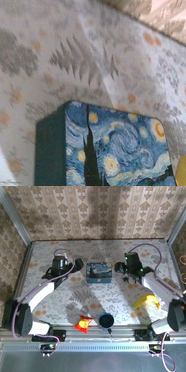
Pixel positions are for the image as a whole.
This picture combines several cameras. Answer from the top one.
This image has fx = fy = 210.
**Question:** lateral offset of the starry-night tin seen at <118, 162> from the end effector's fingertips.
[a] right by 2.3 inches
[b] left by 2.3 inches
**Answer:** [a]

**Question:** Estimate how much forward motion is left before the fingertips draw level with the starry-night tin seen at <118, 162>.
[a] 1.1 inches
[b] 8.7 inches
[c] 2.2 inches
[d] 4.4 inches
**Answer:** [d]

